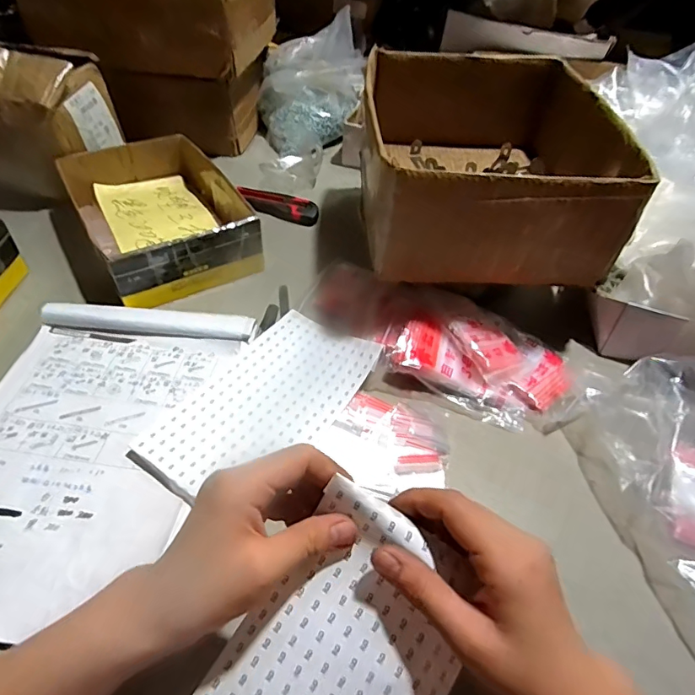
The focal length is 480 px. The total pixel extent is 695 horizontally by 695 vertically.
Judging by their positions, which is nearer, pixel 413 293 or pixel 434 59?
pixel 413 293

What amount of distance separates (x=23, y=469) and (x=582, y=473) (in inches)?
18.89

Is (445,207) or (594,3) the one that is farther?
(594,3)

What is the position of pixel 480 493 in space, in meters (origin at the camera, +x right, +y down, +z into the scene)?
(0.114, 0.125, 0.411)

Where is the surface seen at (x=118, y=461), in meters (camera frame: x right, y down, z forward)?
(-0.195, 0.097, 0.408)

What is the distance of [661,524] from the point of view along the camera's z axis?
396mm

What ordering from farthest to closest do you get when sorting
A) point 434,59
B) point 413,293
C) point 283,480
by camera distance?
point 434,59 > point 413,293 > point 283,480

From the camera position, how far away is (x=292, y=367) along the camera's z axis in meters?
0.484

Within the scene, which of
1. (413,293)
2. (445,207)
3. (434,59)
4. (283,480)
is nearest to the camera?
(283,480)

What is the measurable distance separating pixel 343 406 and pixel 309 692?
22.6cm

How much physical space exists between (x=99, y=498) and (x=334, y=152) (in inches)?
24.94

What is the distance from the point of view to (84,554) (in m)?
0.352

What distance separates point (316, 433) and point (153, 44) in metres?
0.662

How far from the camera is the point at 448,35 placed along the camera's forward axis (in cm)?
82.0

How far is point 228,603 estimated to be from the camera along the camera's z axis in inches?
9.87

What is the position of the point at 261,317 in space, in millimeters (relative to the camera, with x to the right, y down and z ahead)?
(-96, -33, 530)

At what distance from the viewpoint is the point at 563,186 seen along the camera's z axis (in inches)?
15.91

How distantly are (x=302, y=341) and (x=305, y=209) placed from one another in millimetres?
243

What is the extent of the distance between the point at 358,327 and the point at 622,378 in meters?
0.270

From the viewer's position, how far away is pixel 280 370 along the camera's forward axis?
1.574ft

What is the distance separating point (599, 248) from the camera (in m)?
0.459

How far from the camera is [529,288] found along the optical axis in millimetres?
606

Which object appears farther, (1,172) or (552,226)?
(1,172)
